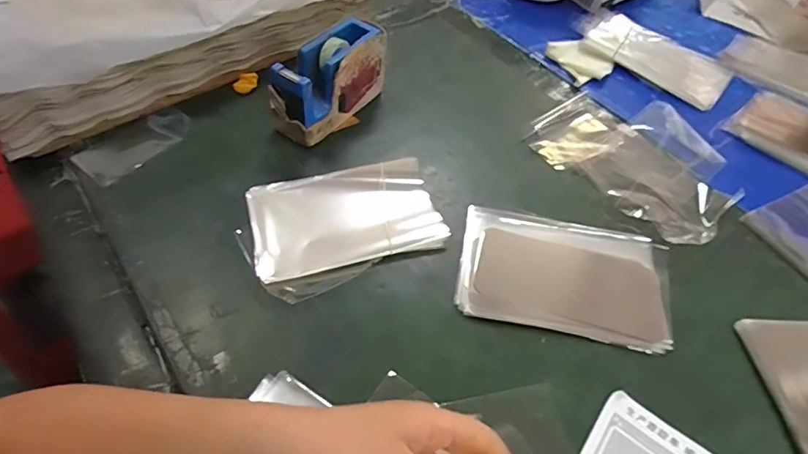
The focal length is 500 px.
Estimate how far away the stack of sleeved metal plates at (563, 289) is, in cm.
44.6
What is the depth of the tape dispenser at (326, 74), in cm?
54.4
